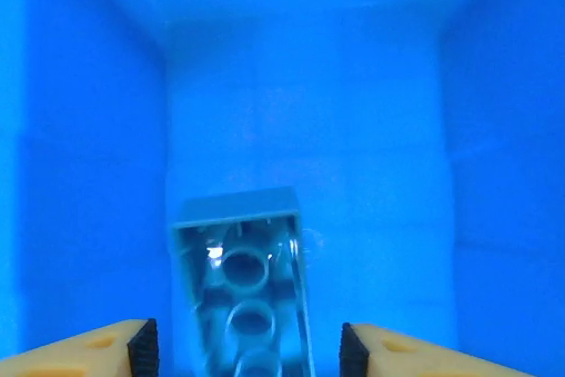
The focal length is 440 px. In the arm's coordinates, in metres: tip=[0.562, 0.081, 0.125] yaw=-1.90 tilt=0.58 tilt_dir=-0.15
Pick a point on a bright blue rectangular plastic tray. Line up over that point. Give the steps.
Bright blue rectangular plastic tray: pixel (512, 141)
Spot straight below the gripper: (273, 283)
Gap right in the picture ≈ 0.078 m
Gap up in the picture ≈ 0.052 m
Picture right, in the arm's axes = (cos(yaw), sin(yaw)) = (cos(-1.90), sin(-1.90)) = (-0.323, -0.946)
Picture up, in the arm's axes = (-sin(yaw), cos(yaw)) = (0.946, -0.323)
Move = gap right * picture right + gap up * picture up = 0.078 * (-0.323, -0.946) + 0.052 * (0.946, -0.323) = (0.024, -0.091) m
Target = tip + move = (0.562, 0.081) + (0.024, -0.091) = (0.586, -0.010) m
Length of the move = sqrt(0.024^2 + (-0.091)^2) = 0.094 m
Lined up to begin with (within 0.02 m)? 0.094 >= 0.02, so no
